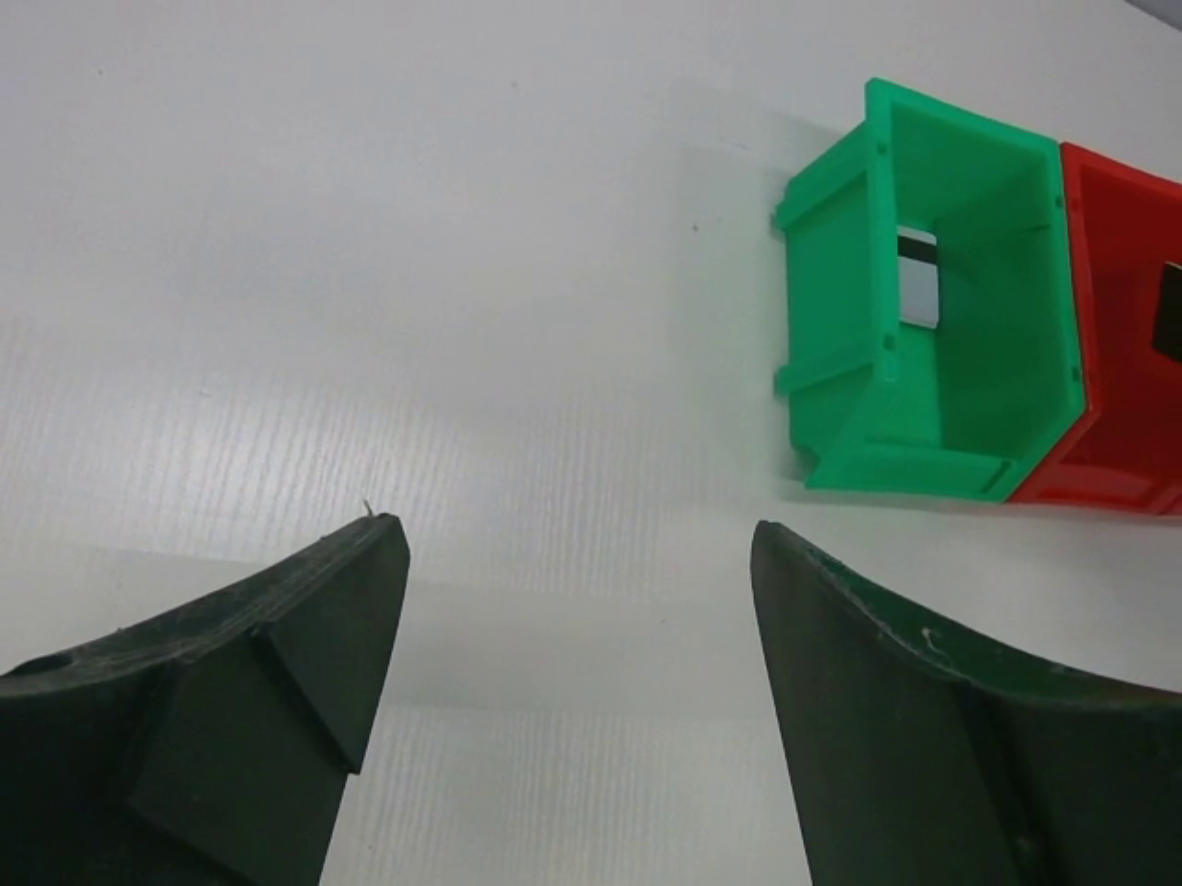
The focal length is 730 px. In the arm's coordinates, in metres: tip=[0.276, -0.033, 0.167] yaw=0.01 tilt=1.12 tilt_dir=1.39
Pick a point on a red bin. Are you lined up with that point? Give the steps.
Red bin: pixel (1134, 377)
Going straight down, the gripper lands at: (450, 556)
Error right in the picture ~ 0.392 m
Error up in the picture ~ 0.113 m
Picture right, in the arm's axes = (cos(yaw), sin(yaw)) = (cos(0.01), sin(0.01)) = (1.000, 0.010)
Picture up, in the arm's axes = (-sin(yaw), cos(yaw)) = (-0.010, 1.000)
Move = error right * picture right + error up * picture up = 0.392 * (1.000, 0.010) + 0.113 * (-0.010, 1.000) = (0.391, 0.117) m
Target = tip + move = (0.276, -0.033) + (0.391, 0.117) = (0.667, 0.084) m
Distance to move = sqrt(0.391**2 + 0.117**2) = 0.408 m
Lined up (within 0.02 m)? 0.408 >= 0.02, so no
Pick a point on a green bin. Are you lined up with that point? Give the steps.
Green bin: pixel (950, 407)
Going straight down, the gripper lands at: (450, 556)
Error right in the picture ~ 0.265 m
Error up in the picture ~ 0.087 m
Picture right, in the arm's axes = (cos(yaw), sin(yaw)) = (cos(0.01), sin(0.01)) = (1.000, 0.010)
Picture up, in the arm's axes = (-sin(yaw), cos(yaw)) = (-0.010, 1.000)
Move = error right * picture right + error up * picture up = 0.265 * (1.000, 0.010) + 0.087 * (-0.010, 1.000) = (0.264, 0.090) m
Target = tip + move = (0.276, -0.033) + (0.264, 0.090) = (0.540, 0.057) m
Distance to move = sqrt(0.264**2 + 0.090**2) = 0.279 m
Lined up (within 0.02 m)? 0.279 >= 0.02, so no
